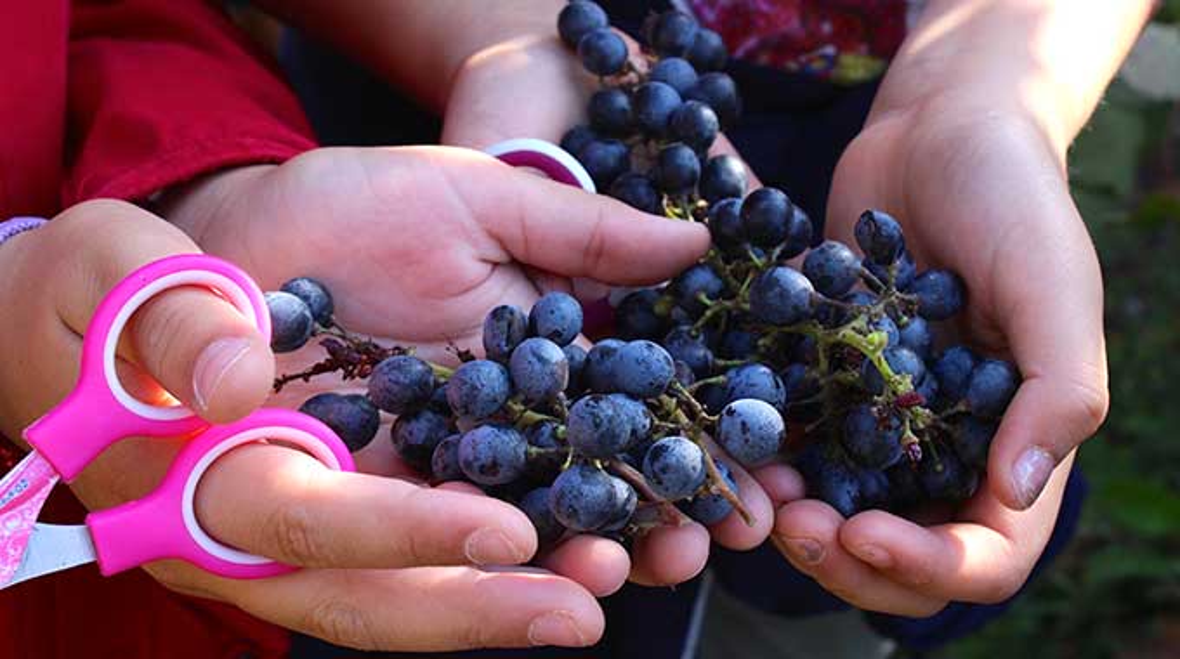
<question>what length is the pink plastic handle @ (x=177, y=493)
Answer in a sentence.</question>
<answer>End to end, the pink plastic handle @ (x=177, y=493) spans about 5.2 centimeters.</answer>
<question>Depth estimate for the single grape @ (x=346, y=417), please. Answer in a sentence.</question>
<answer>The camera sees the single grape @ (x=346, y=417) at a depth of 41.1 centimeters.</answer>
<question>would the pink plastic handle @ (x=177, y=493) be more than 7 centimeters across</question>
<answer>no</answer>
